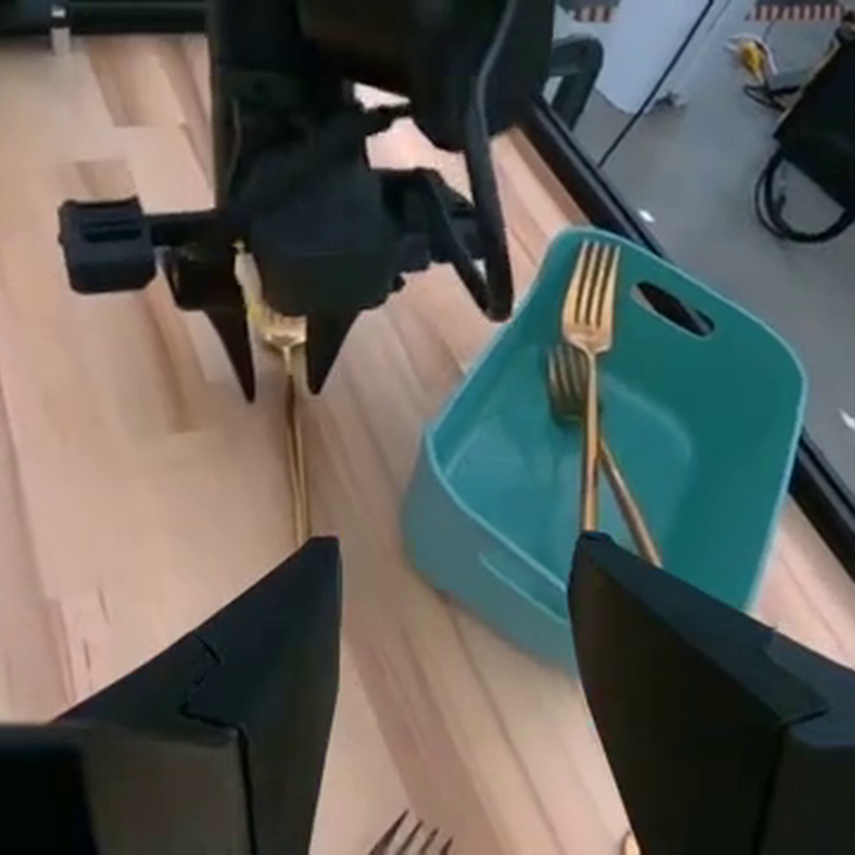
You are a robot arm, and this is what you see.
If the fork at x=594, y=276 were slid right in the camera's view with the gripper held still, would the two get closer? no
Which word, left or right, makes 'the gold utensil at x=568, y=364 is not to the ___ of the gripper' true from the camera's view? left
